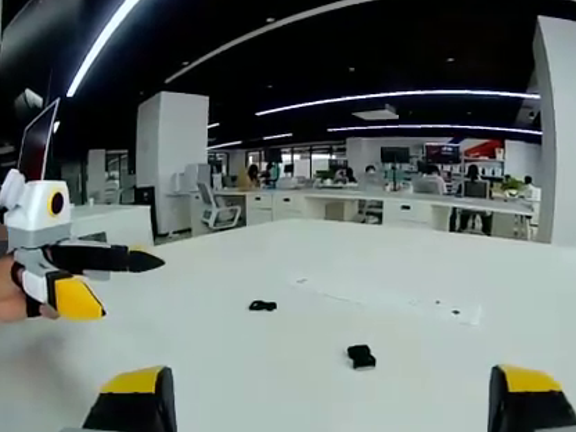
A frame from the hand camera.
the surface at (259, 220) depth estimate ... 10 feet
sensor-to-surface at (274, 154) distance ... 17 feet
the surface at (478, 220) distance to camera ... 12 feet
the surface at (154, 150) depth (from camera) ... 15 feet
the surface at (485, 218) / the surface at (274, 154) distance ... 12 feet
the surface at (485, 218) depth from viewpoint ... 12 feet
range to the surface at (495, 233) ... 11 feet
Distance (the surface at (154, 150), the surface at (259, 220)) ... 9 feet
